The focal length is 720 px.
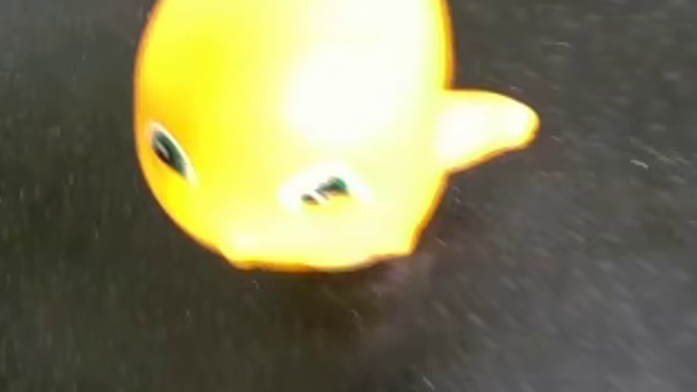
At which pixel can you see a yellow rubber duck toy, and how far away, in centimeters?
(299, 83), 11.9 centimeters

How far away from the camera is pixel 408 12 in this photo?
12.9 cm

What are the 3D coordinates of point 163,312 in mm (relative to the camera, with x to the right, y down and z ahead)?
(-64, 40, 243)

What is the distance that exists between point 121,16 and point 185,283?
0.111m

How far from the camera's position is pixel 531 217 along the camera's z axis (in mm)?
249

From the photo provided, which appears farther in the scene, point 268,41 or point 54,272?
point 54,272

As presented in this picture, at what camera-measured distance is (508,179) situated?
0.253 metres

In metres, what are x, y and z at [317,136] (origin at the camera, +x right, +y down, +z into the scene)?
(-0.005, -0.010, 0.121)

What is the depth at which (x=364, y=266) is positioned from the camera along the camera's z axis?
24.5 cm

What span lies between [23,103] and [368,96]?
0.197 m

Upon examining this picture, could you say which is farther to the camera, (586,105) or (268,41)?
(586,105)

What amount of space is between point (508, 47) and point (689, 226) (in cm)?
8.6

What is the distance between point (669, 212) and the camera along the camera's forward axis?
247mm

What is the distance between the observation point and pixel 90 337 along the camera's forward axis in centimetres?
24.2

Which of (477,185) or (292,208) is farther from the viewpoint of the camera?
(477,185)

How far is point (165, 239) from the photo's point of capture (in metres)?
0.251

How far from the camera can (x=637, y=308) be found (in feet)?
0.780

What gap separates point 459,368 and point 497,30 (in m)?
0.123
